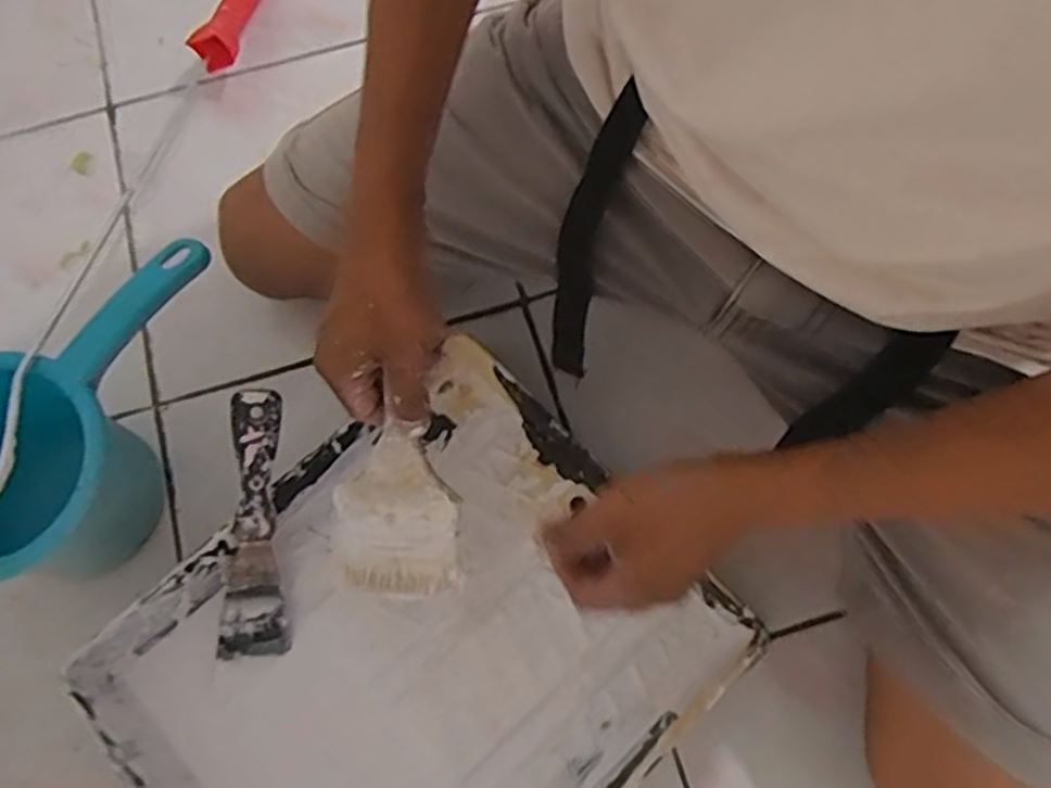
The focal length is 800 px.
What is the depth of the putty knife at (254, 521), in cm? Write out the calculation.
Edges: (254, 389), (252, 656)
Actual size across the line of sight ~ 17.6 cm
Size in pixels = sqrt((254 - 252)**2 + (656 - 389)**2) = 267 px
Depth = focal length * actual size / size in pixels = 800 * 17.6 / 267 = 52.7 cm
